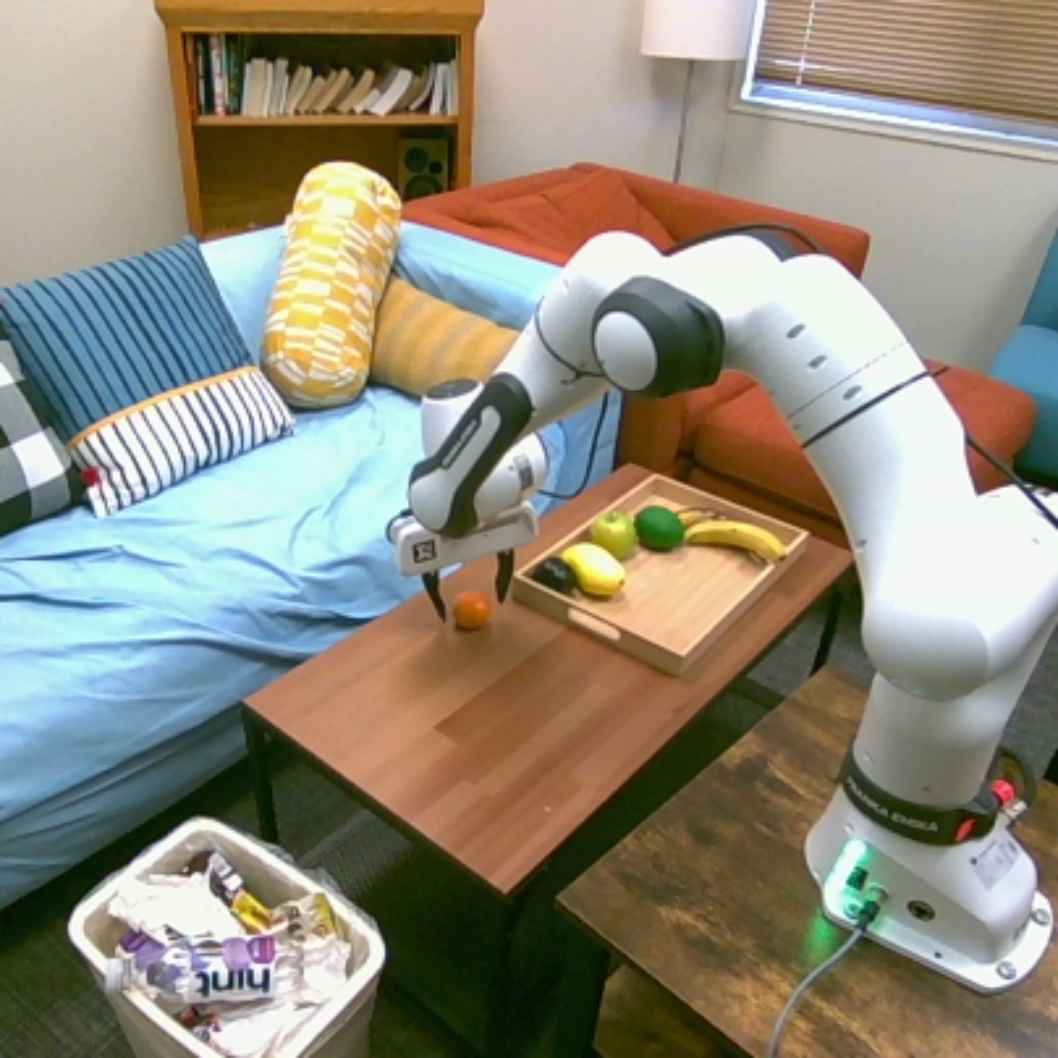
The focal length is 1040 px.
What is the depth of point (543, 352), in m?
1.029
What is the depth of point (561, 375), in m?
1.030
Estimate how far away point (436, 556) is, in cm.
138.2
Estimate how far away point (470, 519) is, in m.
1.180
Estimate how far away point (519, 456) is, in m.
1.215
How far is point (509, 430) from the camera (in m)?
1.070
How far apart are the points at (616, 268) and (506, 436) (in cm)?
21.0
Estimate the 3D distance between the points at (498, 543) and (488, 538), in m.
0.019
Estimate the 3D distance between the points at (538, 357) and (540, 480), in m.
0.236
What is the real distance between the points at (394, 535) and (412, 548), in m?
0.029
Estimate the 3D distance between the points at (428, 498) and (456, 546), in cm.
20.9
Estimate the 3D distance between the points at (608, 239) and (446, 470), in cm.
31.3
